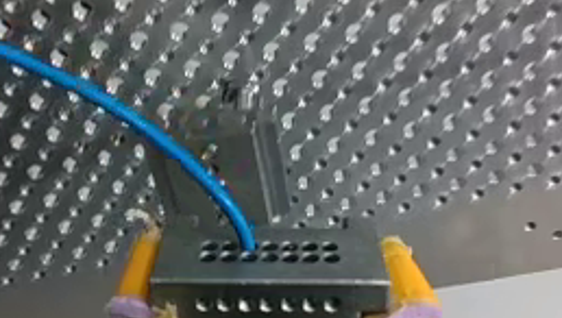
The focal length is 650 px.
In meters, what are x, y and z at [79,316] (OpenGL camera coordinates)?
(-0.128, -0.100, -0.413)

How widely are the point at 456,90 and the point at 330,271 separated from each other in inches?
9.24

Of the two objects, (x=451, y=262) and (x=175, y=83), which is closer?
(x=175, y=83)

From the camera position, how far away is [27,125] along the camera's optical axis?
33.5cm

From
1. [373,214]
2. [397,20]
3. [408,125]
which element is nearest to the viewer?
[397,20]

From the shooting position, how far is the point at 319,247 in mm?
121

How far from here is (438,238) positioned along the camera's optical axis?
1.254 feet

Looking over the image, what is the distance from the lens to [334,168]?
35.3 centimetres

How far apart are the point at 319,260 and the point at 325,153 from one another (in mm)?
232

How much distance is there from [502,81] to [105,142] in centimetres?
20.3

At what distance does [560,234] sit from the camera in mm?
383

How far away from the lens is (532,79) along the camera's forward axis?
32.6cm

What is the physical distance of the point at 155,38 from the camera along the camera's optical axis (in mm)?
310

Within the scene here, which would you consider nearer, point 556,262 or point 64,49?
point 64,49

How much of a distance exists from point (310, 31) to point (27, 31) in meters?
0.133

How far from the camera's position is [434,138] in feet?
1.129

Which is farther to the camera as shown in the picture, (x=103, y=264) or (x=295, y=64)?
(x=103, y=264)

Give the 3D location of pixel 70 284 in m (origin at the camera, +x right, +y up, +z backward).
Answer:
(-0.128, -0.076, -0.397)

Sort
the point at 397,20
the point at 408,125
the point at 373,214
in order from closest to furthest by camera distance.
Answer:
the point at 397,20 < the point at 408,125 < the point at 373,214

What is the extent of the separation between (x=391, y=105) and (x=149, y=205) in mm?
143

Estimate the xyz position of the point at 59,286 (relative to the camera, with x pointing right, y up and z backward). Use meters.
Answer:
(-0.135, -0.078, -0.398)

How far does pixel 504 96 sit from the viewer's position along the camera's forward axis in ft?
1.086

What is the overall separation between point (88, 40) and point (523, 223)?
0.257m
